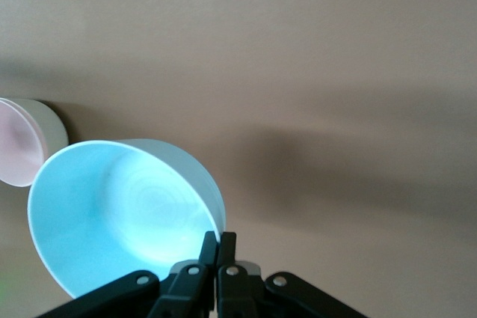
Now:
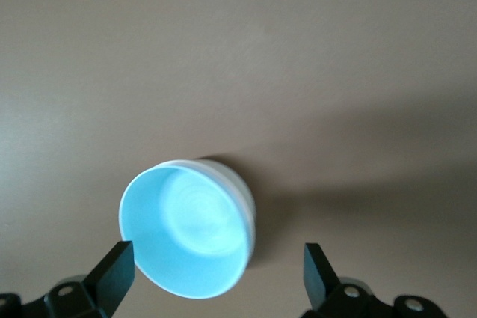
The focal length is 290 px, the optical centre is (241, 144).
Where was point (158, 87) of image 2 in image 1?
[13, 39]
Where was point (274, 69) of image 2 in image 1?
[89, 57]
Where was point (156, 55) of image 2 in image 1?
[12, 14]
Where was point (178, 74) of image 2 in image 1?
[27, 35]
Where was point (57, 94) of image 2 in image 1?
out of view
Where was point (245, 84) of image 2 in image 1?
[71, 60]
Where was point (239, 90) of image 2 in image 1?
[67, 62]
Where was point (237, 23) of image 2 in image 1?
[69, 15]
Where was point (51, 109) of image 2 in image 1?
out of view
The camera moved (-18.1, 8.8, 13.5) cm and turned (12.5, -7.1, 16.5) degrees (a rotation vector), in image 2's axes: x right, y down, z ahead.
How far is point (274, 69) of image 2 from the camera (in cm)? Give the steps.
In image 1: (89, 57)
Lens distortion: small
Without the rotation = (89, 57) rotated by (-12.5, 7.1, -16.5) degrees = (127, 162)
Parallax in x = 127 - 274 = -147 px
Pixels from centre = 127 - 241 = -114 px
Depth = (focal length · move right - pixels from centre · move ahead) / parallax = (290 · (-18.1) - (-114) · 13.5) / (-147) = (-5249 - (-1539)) / (-147) = -3710 / (-147) = 25.2 cm
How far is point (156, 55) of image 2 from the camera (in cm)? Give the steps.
In image 1: (12, 14)
Lens distortion: small
Without the rotation = (12, 14) rotated by (-12.5, 7.1, -16.5) degrees = (59, 146)
Parallax in x = 59 - 156 = -97 px
Pixels from centre = 59 - 241 = -182 px
Depth = (focal length · move right - pixels from centre · move ahead) / parallax = (290 · (-18.1) - (-182) · 13.5) / (-97) = (-5249 - (-2457)) / (-97) = -2792 / (-97) = 28.8 cm
